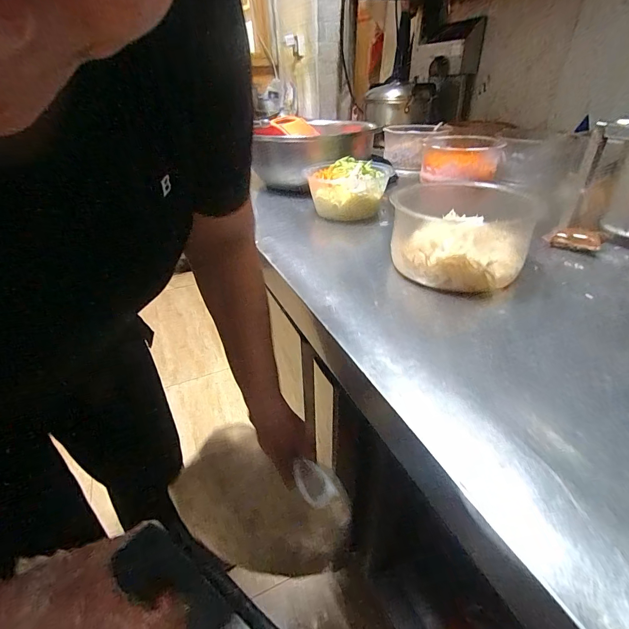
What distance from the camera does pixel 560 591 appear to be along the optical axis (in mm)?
187

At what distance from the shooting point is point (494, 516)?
0.221 metres

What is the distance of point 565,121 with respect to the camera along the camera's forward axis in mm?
831

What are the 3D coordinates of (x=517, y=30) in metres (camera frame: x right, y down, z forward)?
(0.514, -0.717, 0.907)

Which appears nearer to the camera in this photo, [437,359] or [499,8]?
[437,359]

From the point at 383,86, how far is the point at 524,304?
976mm

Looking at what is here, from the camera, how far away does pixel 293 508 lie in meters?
0.485

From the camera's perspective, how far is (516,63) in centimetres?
92.1

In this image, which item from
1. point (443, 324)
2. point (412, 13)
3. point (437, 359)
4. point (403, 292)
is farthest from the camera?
point (412, 13)

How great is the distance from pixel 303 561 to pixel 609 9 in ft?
3.760

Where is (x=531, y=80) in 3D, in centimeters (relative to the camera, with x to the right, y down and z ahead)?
(54.1, -58.1, 89.3)

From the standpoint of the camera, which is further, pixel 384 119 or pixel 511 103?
pixel 384 119

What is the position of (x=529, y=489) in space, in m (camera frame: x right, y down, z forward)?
(0.136, 0.111, 0.228)

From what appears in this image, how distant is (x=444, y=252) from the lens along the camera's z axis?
0.416 m

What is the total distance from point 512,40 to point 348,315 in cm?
99.7

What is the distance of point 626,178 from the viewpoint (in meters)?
0.496

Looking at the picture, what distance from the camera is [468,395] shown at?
0.296m

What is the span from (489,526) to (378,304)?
0.795 ft

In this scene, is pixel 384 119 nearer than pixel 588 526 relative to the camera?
No

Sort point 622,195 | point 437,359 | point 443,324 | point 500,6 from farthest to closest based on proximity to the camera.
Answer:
point 500,6, point 622,195, point 443,324, point 437,359

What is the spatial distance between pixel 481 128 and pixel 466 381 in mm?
996

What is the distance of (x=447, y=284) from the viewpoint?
0.424 meters

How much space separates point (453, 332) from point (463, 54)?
3.433ft
